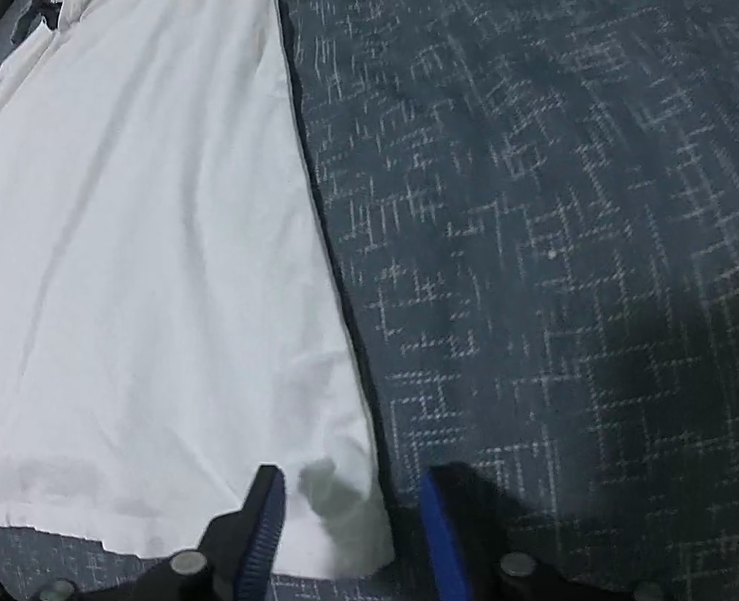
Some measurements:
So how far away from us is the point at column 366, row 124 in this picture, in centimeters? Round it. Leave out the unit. 16
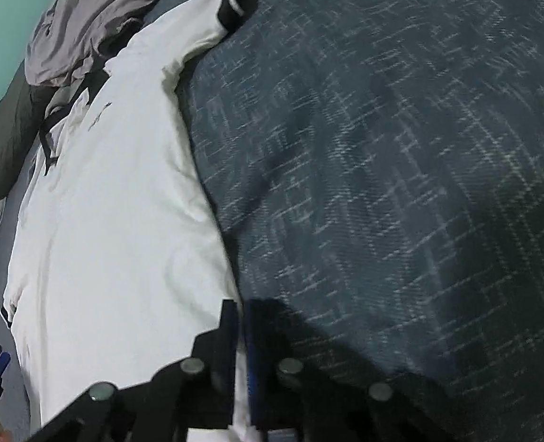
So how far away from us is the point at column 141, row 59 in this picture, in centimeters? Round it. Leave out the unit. 26
